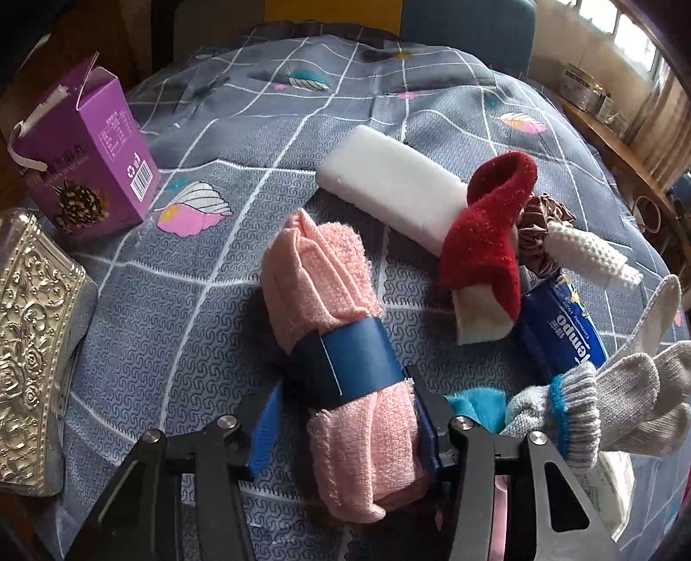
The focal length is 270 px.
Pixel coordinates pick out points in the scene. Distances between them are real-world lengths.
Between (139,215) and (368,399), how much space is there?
0.210 meters

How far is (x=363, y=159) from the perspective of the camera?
0.486 feet

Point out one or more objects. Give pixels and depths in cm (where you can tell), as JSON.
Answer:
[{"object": "pink towel roll", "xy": [341, 345], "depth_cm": 9.4}, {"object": "grey knit glove", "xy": [605, 406]}]

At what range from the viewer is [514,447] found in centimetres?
6.3

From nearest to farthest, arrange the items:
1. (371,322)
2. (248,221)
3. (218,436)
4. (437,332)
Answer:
(218,436) → (371,322) → (437,332) → (248,221)

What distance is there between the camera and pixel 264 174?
7.14 inches

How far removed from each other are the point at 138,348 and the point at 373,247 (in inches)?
6.19

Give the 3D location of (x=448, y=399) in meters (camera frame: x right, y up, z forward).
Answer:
(0.042, -0.039, 0.095)

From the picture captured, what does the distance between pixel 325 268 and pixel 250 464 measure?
0.074 m

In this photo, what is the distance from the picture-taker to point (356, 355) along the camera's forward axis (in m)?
0.092

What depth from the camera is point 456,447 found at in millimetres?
66

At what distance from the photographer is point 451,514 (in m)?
0.043

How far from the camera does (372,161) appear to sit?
0.486 feet

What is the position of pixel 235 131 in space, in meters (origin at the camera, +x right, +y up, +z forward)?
(-0.107, 0.169, 0.208)

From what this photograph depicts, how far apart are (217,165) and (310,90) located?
233 millimetres

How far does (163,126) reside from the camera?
24.8cm

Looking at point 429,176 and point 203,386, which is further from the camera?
point 429,176
